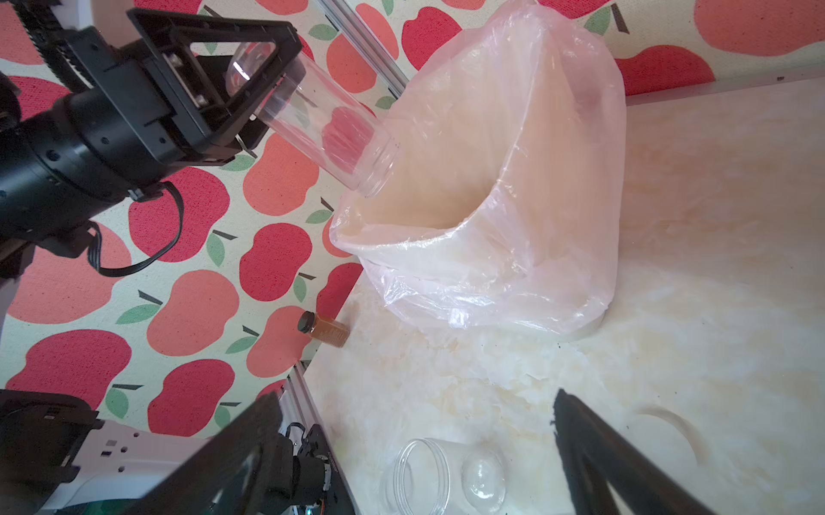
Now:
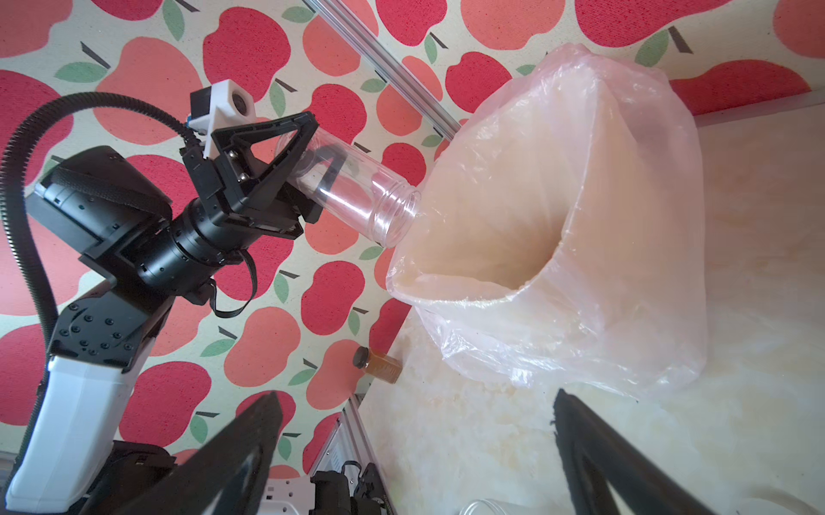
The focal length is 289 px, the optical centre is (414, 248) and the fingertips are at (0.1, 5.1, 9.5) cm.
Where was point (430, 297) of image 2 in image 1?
[374, 242]
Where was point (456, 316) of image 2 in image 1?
[398, 262]
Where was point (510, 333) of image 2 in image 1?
[449, 276]
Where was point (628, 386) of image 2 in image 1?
[551, 323]
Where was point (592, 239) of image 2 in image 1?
[528, 179]
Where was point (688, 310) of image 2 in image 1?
[603, 251]
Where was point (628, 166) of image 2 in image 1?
[564, 116]
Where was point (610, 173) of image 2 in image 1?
[548, 119]
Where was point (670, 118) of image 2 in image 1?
[603, 77]
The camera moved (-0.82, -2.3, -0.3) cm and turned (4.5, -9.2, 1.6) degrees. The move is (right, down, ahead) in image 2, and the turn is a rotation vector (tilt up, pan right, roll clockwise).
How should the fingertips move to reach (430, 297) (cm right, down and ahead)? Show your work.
In image 1: (374, 242)
Lens distortion: small, but non-square pixels can throw off triangulation
Estimated depth ≈ 24.2 cm
Right of the camera ≈ 1.4 cm
Down from the camera ≈ 3.8 cm
From the fingertips = (right, down, depth) - fingertips = (1.4, 3.8, 24.2) - (0.1, 5.1, 9.5) = (1.3, -1.3, 14.7) cm
Would closing now pinch that exact spot? no
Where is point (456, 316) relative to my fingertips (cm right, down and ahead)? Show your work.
In image 1: (398, 262)
Lens distortion: small, but non-square pixels can throw off triangulation
Estimated depth ≈ 22.4 cm
Right of the camera ≈ 3.2 cm
Down from the camera ≈ 4.9 cm
From the fingertips = (right, down, depth) - fingertips = (3.2, 4.9, 22.4) - (0.1, 5.1, 9.5) = (3.1, -0.2, 12.9) cm
Would closing now pinch that exact spot? no
